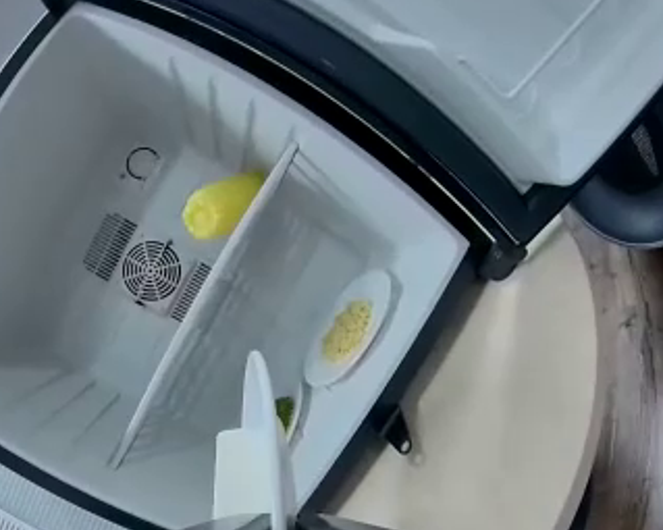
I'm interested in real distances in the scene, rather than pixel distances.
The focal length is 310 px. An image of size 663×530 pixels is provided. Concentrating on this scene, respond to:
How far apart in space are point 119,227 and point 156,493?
34.3 cm

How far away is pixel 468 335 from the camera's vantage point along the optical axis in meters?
0.287

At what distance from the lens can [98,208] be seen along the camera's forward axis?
0.374m

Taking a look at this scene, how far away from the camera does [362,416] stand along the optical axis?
0.258 meters

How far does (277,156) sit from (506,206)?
21.3cm

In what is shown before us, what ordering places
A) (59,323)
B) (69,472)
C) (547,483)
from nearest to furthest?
(547,483)
(69,472)
(59,323)

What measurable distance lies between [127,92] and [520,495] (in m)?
0.512

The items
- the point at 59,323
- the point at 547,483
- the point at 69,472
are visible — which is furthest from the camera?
the point at 59,323

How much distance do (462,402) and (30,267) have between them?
1.625 feet

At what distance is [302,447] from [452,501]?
0.161 metres

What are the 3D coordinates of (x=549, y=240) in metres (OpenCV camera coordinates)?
(0.200, -0.033, 0.275)

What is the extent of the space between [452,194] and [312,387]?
239 mm

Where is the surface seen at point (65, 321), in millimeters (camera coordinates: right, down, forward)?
(-370, 55, 347)

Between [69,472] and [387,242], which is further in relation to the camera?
[387,242]

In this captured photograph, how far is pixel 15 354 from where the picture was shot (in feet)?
0.871

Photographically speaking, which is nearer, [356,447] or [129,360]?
[356,447]

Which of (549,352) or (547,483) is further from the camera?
(549,352)

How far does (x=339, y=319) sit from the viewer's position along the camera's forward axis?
385 mm

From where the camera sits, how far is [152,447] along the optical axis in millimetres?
280

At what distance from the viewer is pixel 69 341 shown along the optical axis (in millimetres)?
346

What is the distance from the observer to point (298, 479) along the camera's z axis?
0.834 ft

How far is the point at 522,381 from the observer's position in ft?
0.680

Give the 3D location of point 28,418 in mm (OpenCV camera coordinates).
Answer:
(-296, 127, 195)
